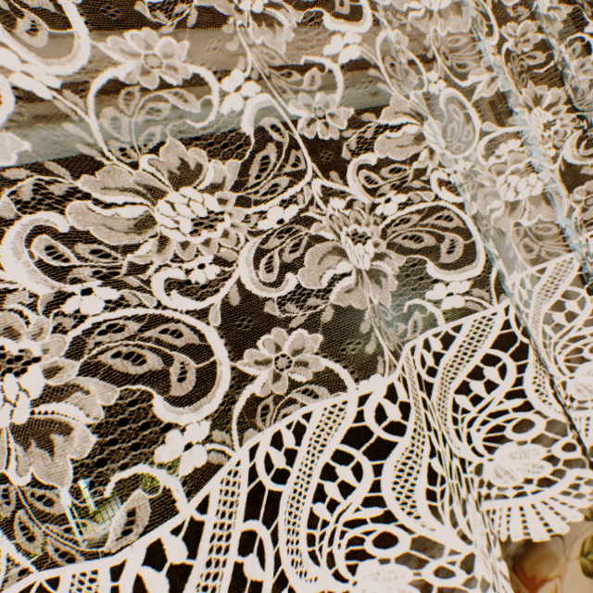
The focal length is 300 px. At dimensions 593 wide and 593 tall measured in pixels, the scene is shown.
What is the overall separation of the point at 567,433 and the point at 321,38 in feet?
3.70

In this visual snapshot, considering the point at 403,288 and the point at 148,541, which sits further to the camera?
the point at 403,288

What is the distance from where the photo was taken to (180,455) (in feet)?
53.8

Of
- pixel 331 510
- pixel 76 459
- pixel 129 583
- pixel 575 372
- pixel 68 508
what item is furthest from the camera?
pixel 76 459

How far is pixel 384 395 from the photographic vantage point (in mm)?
12648

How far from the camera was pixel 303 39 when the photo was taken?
0.63 m

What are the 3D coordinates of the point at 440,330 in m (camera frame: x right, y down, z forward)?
(9.00, 2.11, 18.52)

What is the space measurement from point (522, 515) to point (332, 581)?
456mm

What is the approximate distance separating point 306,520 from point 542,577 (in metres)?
8.86

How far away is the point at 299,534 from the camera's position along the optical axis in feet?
24.2

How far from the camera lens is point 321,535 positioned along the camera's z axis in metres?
7.03

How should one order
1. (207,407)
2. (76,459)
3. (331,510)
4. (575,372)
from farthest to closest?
(76,459) → (207,407) → (331,510) → (575,372)

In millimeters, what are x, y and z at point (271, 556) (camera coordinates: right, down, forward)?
(-606, 6177, 7047)

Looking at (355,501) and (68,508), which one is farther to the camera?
(68,508)

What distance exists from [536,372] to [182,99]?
1235 cm

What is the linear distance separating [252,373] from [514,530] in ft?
107

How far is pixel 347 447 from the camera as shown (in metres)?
10.2

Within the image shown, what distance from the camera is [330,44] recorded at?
66cm

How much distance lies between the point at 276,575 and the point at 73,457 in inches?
1313

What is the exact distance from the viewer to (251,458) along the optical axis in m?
12.2

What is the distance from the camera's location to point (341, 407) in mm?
13453

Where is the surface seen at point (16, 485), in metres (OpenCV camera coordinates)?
(-26.42, 17.86, 27.95)

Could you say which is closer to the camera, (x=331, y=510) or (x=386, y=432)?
(x=331, y=510)
